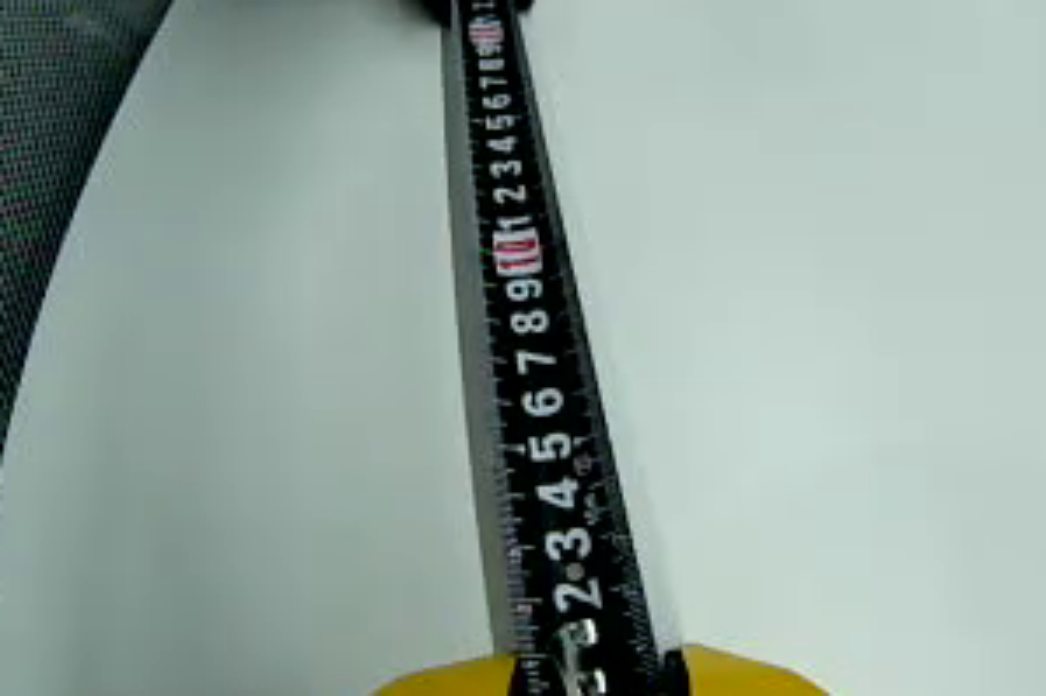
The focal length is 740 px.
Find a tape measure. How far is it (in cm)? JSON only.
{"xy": [547, 484], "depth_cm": 14.2}
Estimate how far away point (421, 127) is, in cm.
22.3
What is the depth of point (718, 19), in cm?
25.7
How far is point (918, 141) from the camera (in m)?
0.216
